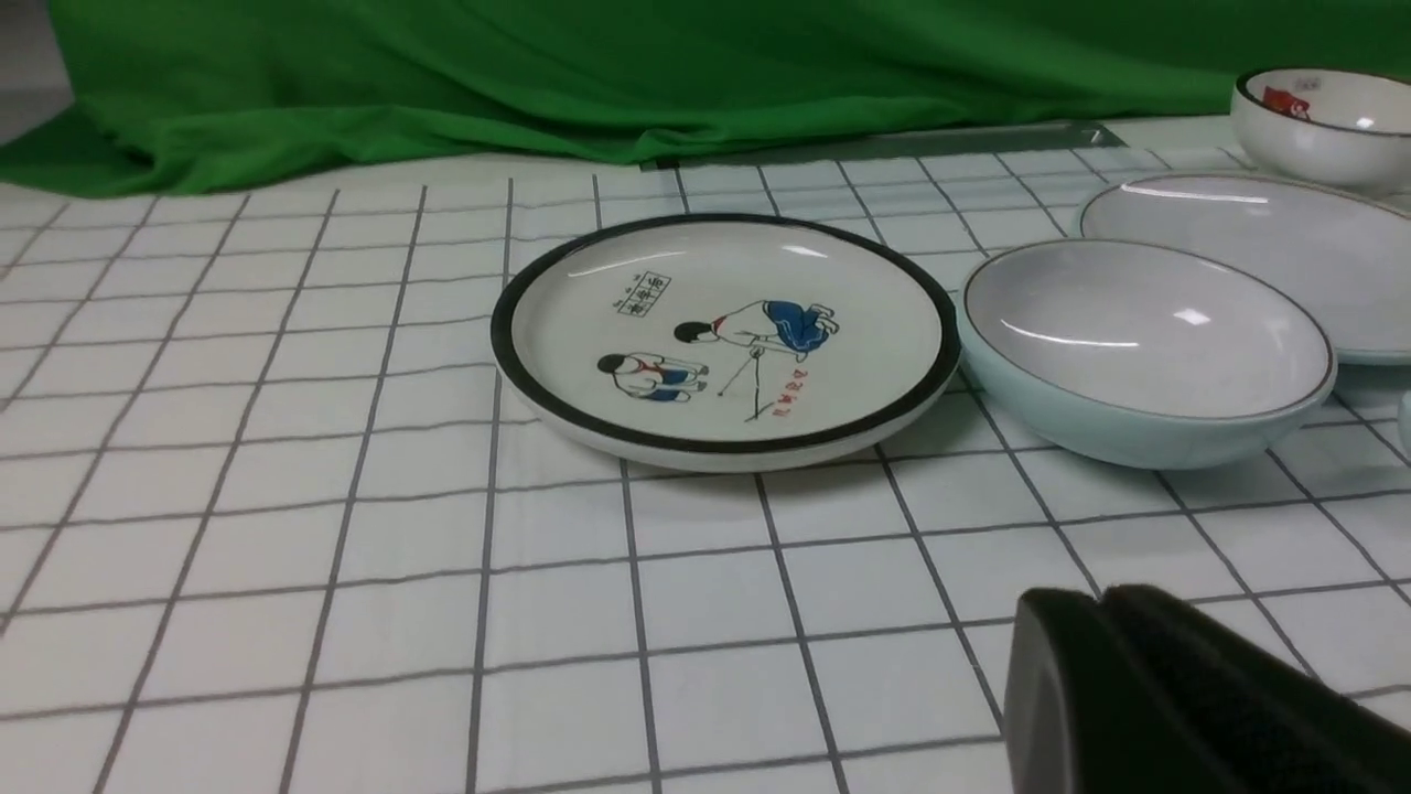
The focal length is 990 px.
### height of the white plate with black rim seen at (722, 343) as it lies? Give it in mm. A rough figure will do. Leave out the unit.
24

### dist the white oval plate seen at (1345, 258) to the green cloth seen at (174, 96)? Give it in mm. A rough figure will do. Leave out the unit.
621

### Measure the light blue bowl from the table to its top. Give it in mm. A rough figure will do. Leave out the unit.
40

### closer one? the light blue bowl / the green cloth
light blue bowl

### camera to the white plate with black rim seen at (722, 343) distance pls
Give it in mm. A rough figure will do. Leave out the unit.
425

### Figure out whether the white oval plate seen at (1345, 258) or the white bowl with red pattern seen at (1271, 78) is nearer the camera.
white oval plate

